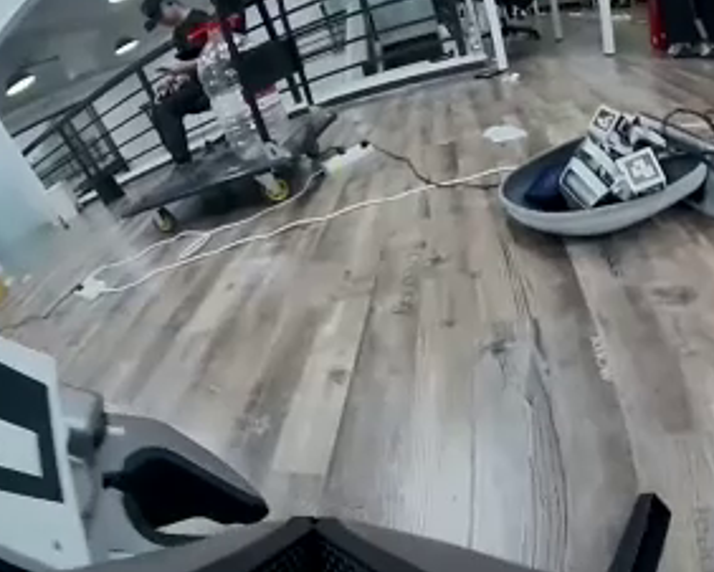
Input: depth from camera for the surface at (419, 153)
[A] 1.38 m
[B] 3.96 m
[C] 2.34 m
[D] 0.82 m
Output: A
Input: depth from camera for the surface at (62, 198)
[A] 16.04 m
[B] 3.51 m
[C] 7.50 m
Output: B
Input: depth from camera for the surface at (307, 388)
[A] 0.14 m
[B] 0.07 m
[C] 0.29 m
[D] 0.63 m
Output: D
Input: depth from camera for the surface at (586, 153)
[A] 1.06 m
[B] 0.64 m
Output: B
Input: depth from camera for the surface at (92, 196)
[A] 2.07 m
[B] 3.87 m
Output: B
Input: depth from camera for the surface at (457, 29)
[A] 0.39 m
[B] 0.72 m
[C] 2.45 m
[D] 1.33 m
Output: C
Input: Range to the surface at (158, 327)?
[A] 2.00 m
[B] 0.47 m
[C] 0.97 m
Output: C
